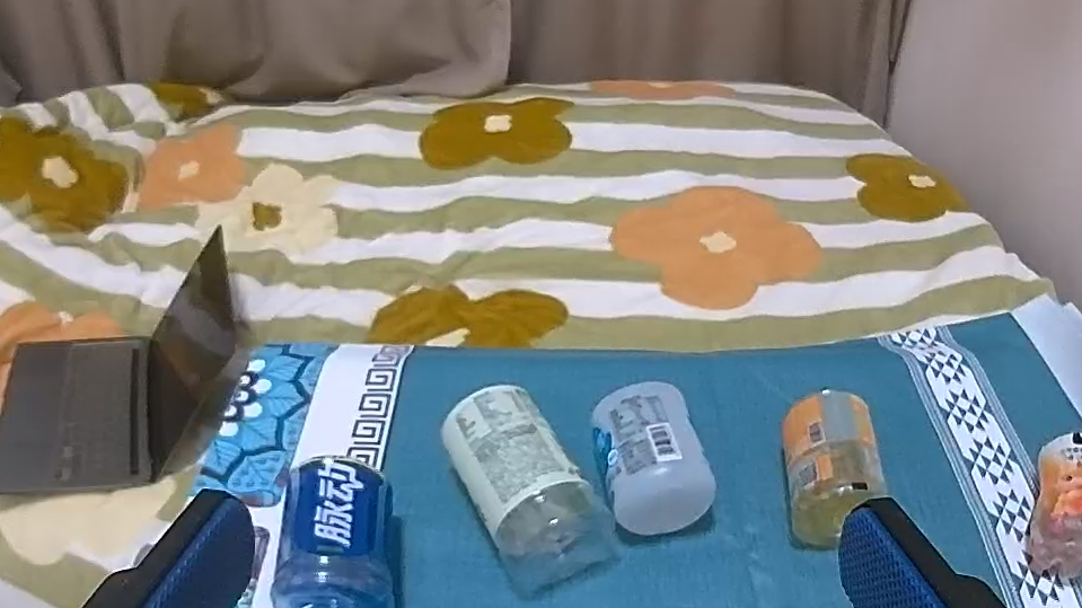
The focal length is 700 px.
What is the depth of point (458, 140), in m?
1.168
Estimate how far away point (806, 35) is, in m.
1.486
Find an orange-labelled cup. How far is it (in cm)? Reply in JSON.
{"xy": [829, 467], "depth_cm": 36.3}
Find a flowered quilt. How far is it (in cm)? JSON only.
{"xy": [556, 219], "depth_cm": 99.8}
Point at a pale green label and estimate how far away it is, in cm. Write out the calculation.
Location: (503, 448)
Opposite edges: (460, 477), (547, 426)
Apparent size = sqrt((547 - 460)**2 + (477 - 426)**2) = 101 px
True size ~ 5.7 cm
Depth = focal length * true size / apparent size = 700 * 5.7 / 101 = 39.5 cm
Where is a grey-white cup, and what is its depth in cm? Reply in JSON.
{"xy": [652, 458], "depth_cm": 37.0}
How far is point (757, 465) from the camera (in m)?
0.434
